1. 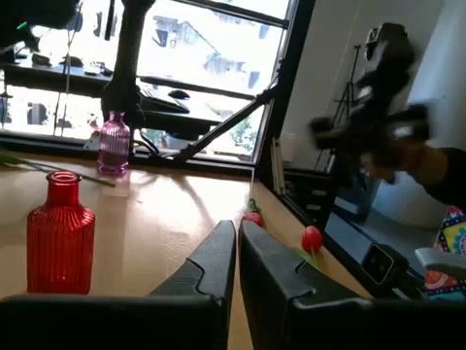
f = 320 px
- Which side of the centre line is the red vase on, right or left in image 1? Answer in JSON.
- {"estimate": "left"}
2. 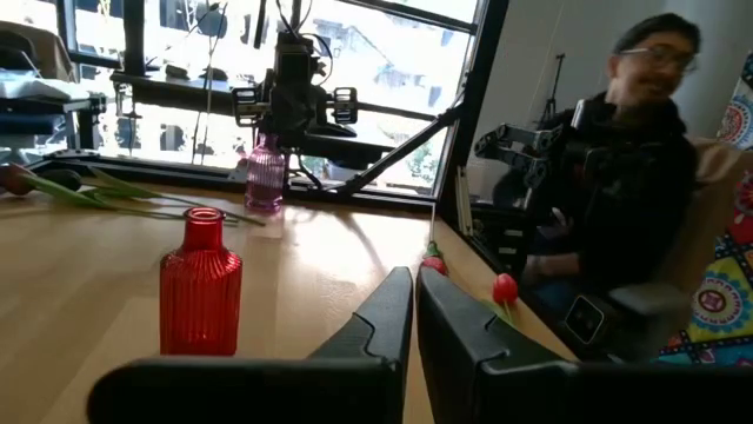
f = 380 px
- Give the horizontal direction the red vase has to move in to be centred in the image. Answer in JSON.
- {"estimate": "right"}
